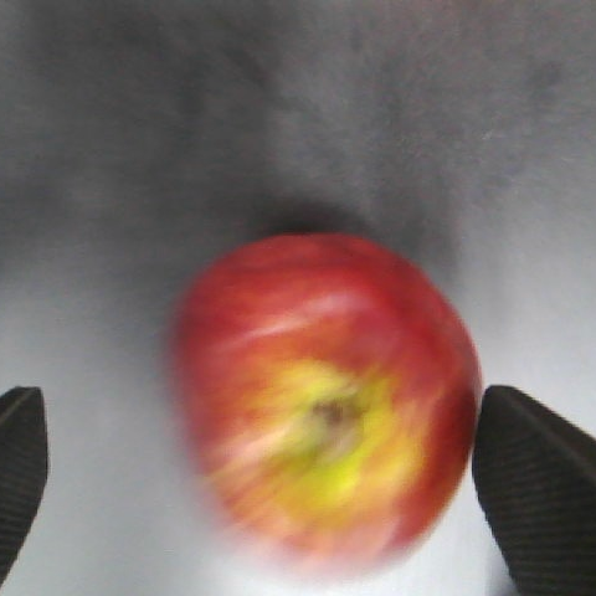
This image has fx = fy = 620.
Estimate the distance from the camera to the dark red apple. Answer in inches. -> 5 inches
